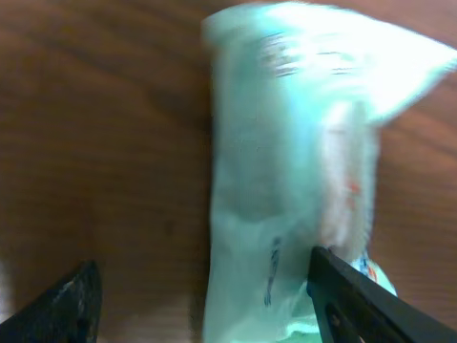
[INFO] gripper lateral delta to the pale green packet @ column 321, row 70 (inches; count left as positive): -1.5
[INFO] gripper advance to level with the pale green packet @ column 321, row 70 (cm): 2.7
